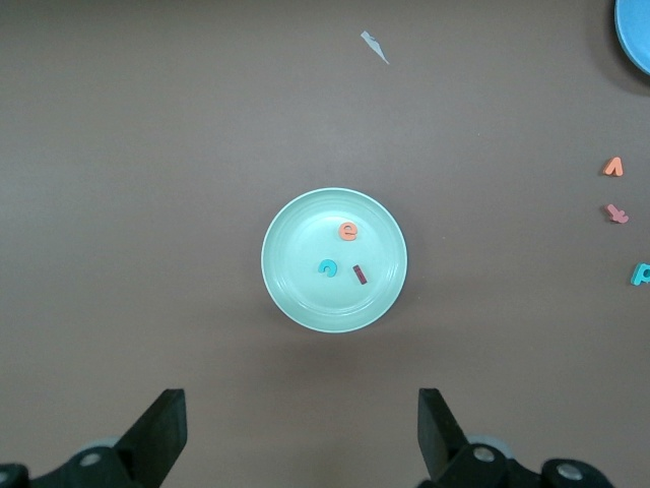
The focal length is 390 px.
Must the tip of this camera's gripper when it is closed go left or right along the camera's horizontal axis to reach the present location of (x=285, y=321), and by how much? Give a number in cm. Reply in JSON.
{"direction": "left", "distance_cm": 5.1}

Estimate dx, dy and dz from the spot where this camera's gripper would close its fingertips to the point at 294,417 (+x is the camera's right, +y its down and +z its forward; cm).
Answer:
(-4.0, 18.8, 41.8)

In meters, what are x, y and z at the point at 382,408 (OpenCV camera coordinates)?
(0.079, 0.234, 0.575)

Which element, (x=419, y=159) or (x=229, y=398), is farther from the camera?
(x=229, y=398)

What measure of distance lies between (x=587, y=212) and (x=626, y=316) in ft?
0.519

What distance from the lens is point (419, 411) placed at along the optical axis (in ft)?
0.482

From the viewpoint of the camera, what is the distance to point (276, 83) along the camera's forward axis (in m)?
0.537

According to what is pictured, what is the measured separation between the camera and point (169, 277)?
0.569m

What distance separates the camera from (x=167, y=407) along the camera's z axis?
13.3cm

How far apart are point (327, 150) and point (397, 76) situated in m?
0.137

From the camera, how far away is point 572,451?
570 millimetres

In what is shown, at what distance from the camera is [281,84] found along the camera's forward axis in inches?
21.13

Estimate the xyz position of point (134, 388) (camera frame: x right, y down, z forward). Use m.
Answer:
(-0.291, 0.211, 0.587)

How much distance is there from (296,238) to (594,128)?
0.431 metres

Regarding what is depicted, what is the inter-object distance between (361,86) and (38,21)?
0.455m

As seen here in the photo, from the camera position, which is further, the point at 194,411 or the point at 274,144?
the point at 194,411

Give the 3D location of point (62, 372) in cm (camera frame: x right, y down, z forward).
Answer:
(-40.2, 18.8, 59.0)

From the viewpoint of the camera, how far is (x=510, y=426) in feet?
1.871

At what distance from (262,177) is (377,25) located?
25.5 cm

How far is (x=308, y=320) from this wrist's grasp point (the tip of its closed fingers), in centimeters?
38.3

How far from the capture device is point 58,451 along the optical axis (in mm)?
602

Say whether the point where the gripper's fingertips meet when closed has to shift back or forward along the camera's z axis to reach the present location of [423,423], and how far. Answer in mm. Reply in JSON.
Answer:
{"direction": "back", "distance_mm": 26}

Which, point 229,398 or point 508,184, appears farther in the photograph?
point 229,398

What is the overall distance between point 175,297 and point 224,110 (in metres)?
0.276

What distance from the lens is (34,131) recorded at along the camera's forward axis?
0.556m
